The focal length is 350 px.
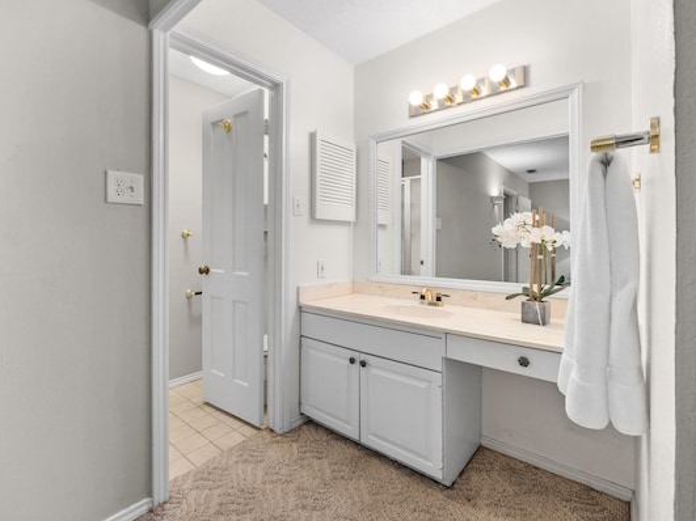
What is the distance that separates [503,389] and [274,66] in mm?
2175

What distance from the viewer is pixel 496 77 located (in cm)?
178

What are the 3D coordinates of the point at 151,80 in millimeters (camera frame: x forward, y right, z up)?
(1378, -784, 719)

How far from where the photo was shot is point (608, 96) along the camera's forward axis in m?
1.50

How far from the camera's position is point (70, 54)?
119cm

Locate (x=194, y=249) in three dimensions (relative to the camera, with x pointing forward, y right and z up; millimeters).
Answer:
(2910, -1285, 93)

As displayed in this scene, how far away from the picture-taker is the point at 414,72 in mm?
2142

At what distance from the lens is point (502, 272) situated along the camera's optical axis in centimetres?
184

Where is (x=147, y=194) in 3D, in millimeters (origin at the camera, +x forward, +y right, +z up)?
(1386, -802, 265)

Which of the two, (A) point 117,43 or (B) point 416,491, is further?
(B) point 416,491

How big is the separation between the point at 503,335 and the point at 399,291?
3.04ft

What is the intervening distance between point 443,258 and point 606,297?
143cm

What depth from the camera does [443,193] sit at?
2128mm

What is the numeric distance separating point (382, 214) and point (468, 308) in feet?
2.74

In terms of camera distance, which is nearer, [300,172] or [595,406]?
[595,406]

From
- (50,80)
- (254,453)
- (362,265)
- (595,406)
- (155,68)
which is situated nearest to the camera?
(595,406)

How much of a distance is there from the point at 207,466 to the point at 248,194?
1489 mm

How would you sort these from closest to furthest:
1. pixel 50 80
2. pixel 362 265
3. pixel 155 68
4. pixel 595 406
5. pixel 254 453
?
1. pixel 595 406
2. pixel 50 80
3. pixel 155 68
4. pixel 254 453
5. pixel 362 265

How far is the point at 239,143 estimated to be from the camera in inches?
86.7

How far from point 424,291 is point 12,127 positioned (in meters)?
1.91

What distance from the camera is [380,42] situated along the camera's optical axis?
218cm

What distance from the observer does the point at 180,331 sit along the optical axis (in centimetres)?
280
